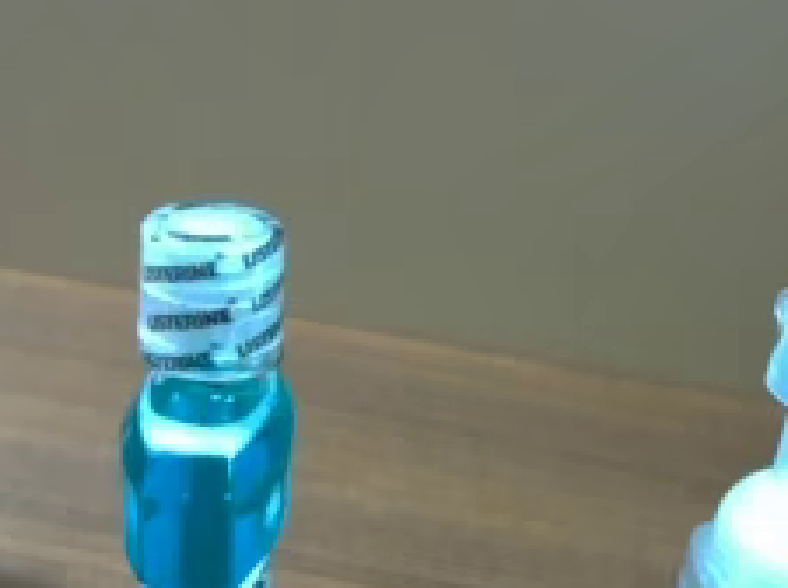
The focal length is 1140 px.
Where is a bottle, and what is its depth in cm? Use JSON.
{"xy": [208, 446], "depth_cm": 24.2}
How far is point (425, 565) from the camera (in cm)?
44.3
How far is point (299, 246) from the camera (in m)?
0.616
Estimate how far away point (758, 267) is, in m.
0.596
